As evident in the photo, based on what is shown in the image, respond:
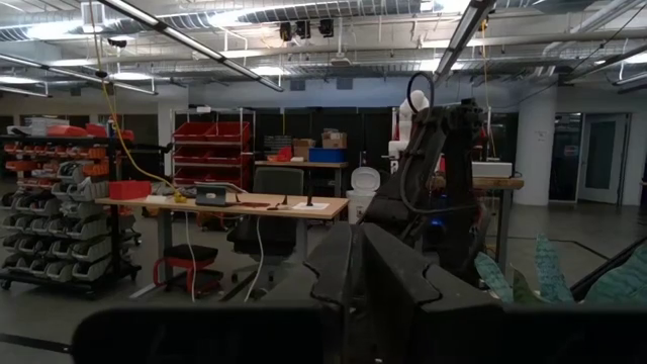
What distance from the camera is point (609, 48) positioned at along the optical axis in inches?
161.16

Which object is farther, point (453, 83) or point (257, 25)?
point (453, 83)

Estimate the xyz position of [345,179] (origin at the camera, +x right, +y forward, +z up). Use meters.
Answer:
(0.250, 4.189, 0.065)

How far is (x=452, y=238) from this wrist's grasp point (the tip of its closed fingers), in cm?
53.5

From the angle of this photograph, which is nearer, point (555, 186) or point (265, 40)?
point (265, 40)

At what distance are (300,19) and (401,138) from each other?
84.58 inches

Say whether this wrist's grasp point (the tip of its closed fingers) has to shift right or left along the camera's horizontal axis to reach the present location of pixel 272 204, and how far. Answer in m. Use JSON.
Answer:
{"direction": "left", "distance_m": 0.374}

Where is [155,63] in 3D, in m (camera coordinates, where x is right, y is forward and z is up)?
(-2.632, 5.010, 1.874)

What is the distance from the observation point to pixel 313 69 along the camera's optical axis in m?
4.984

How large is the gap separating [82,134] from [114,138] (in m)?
0.229

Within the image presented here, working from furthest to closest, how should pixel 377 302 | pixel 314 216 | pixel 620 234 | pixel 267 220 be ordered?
pixel 620 234, pixel 267 220, pixel 314 216, pixel 377 302

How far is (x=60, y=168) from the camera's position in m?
2.349

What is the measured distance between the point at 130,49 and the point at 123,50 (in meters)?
0.116

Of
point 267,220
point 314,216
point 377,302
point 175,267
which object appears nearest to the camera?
point 377,302

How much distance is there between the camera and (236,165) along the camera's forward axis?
431.0 cm

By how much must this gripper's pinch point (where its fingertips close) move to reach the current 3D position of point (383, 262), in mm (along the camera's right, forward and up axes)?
(4, -31, 0)

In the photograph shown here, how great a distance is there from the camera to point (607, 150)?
5.263 metres

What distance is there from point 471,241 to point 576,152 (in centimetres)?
614.8

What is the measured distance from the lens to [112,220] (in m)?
2.607

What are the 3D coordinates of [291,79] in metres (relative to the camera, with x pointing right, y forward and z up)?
(-0.548, 5.270, 1.696)

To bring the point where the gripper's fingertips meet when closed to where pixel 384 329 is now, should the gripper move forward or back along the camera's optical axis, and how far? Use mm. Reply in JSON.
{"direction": "back", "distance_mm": 29}

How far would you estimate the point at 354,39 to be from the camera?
4174mm

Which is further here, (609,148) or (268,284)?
(609,148)

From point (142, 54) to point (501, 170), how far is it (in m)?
4.958

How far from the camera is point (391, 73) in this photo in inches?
193.82

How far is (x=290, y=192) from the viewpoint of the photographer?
2.861 meters

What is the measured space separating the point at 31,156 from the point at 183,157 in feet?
6.560
